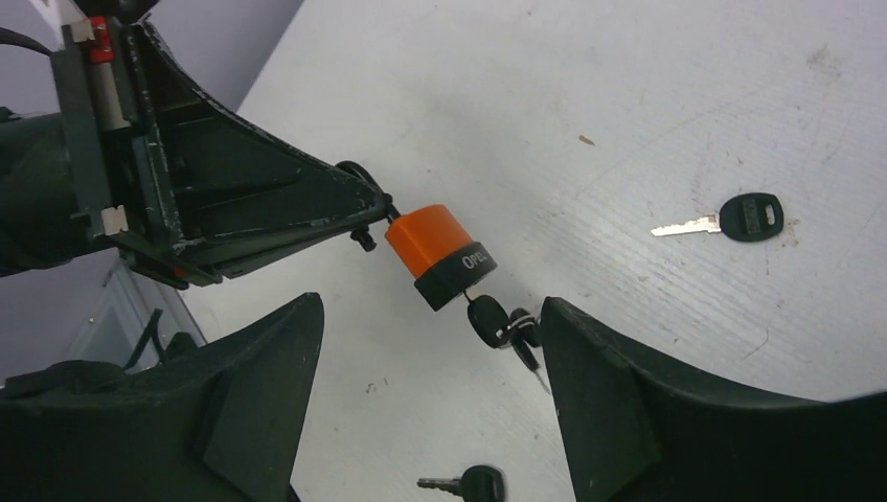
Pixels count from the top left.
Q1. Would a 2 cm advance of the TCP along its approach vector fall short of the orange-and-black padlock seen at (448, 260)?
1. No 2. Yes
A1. 2.

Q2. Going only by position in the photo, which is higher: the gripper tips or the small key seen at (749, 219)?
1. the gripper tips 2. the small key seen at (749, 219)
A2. 2.

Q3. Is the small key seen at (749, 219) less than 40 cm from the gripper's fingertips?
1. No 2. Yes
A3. 2.

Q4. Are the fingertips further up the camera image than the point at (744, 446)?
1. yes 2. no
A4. 1.

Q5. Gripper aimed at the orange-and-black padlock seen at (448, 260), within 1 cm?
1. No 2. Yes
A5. 1.

